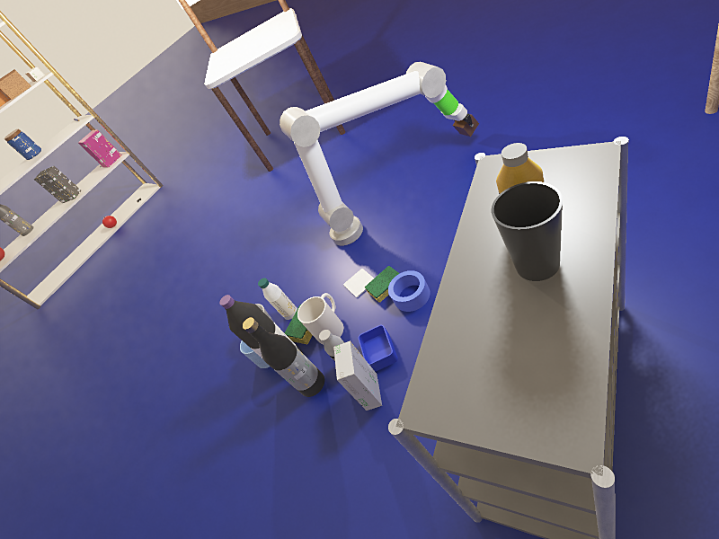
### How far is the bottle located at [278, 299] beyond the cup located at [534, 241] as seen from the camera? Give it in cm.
80.0 centimetres

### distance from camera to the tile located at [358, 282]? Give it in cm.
133.8 centimetres

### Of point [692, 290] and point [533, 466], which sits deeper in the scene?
Point [692, 290]

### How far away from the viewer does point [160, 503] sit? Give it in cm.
112.6 centimetres

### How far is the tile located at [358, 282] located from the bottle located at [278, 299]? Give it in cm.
24.6 centimetres

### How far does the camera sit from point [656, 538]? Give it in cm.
70.1 centimetres

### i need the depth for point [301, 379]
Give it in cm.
108.8 centimetres

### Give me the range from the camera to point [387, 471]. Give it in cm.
94.3 centimetres

